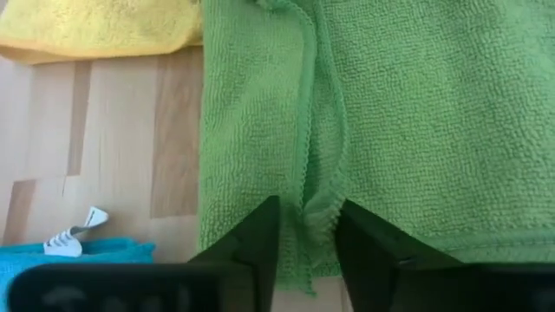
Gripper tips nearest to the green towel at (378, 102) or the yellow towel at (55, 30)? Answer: the green towel
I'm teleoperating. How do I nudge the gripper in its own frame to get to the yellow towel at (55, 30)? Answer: 14.5 cm to the left, 6.8 cm up and 8.9 cm forward
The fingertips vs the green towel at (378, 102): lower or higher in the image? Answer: lower
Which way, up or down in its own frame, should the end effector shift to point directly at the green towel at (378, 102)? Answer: up
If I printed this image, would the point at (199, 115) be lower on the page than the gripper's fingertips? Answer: no
